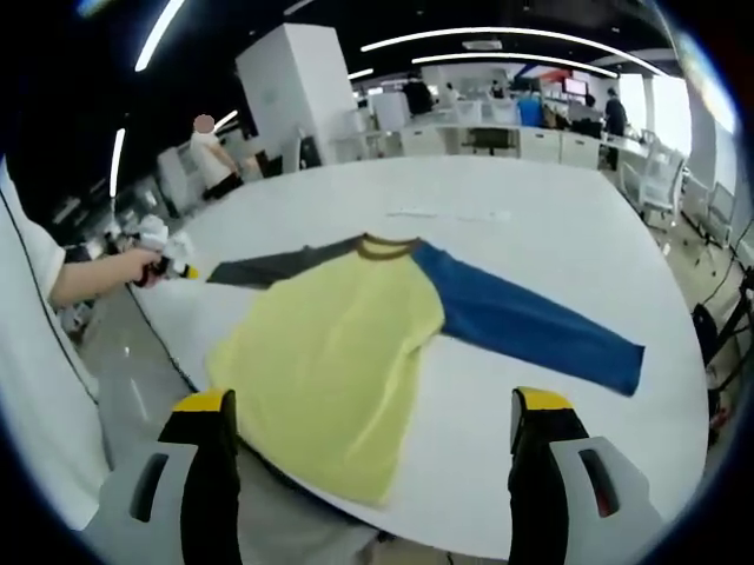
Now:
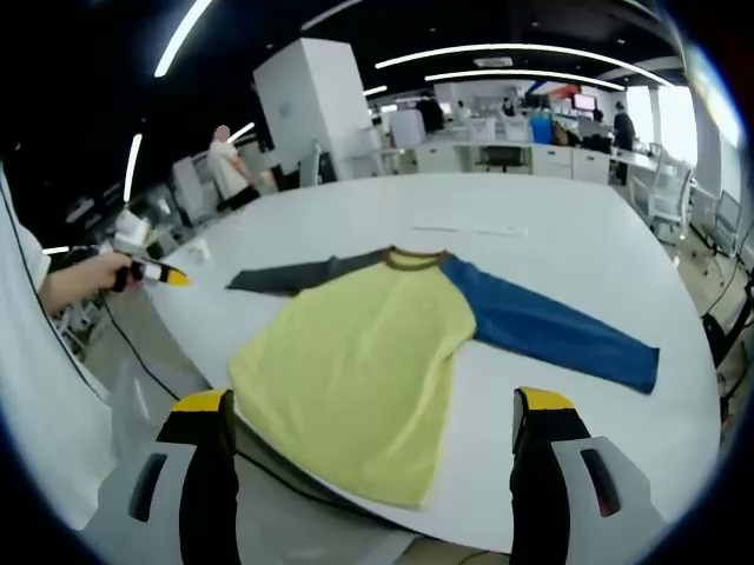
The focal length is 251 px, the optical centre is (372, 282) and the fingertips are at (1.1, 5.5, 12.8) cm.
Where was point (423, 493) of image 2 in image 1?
[384, 491]
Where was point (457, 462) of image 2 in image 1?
[420, 461]
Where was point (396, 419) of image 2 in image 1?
[360, 416]
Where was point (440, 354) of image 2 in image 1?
[405, 349]
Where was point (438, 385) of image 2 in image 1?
[402, 381]
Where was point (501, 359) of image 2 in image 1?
[471, 355]
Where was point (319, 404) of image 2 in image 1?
[288, 399]
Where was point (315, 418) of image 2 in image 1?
[283, 414]
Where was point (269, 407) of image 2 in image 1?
[242, 403]
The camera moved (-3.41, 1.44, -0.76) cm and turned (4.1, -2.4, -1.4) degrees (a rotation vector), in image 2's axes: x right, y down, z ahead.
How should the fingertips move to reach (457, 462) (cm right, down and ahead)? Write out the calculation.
In image 1: (420, 461)
Lens distortion: too large to triangulate
Estimated depth ~ 19.2 cm
Right of the camera ~ 8.5 cm
Down from the camera ~ 17.9 cm
From the fingertips = (right, down, depth) - fingertips = (8.5, 17.9, 19.2) - (1.1, 5.5, 12.8) = (7.4, 12.4, 6.4) cm
Between the fingers? no
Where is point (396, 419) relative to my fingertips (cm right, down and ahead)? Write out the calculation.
In image 1: (360, 416)
Lens distortion: too large to triangulate
Estimated depth ~ 24.9 cm
Right of the camera ~ 2.7 cm
Down from the camera ~ 15.3 cm
From the fingertips = (right, down, depth) - fingertips = (2.7, 15.3, 24.9) - (1.1, 5.5, 12.8) = (1.6, 9.8, 12.1) cm
Between the fingers? no
